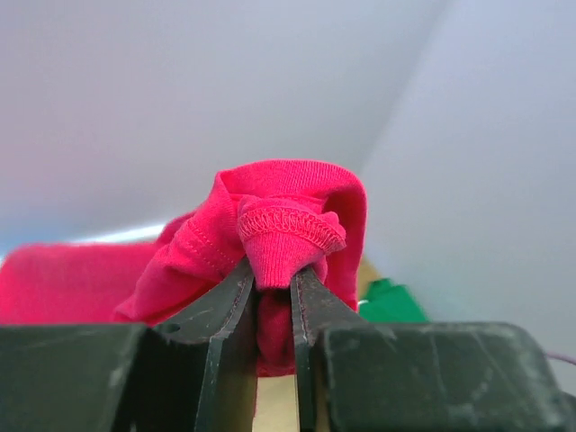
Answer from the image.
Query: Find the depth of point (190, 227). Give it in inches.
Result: 5.6
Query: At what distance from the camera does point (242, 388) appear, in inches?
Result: 3.4
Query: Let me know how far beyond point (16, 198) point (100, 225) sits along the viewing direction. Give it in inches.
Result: 4.3
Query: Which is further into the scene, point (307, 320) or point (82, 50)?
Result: point (82, 50)
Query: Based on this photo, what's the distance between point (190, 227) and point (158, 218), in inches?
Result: 20.5
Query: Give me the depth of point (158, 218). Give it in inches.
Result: 24.7
